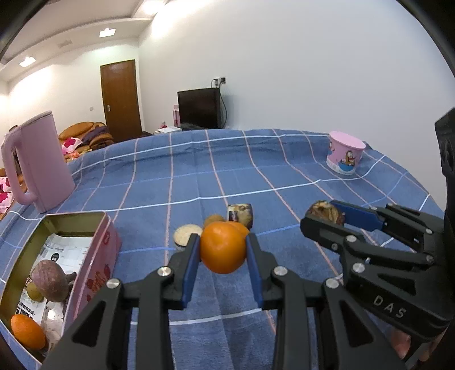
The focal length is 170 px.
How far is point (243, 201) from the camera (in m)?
0.268
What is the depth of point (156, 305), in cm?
5.4
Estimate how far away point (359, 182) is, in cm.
31.8
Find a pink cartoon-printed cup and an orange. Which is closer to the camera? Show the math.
Pink cartoon-printed cup: pixel (346, 148), depth ≈ 31.3 cm
Orange: pixel (223, 248), depth ≈ 10.7 cm
Depths: 10.7 < 31.3
Closer: orange
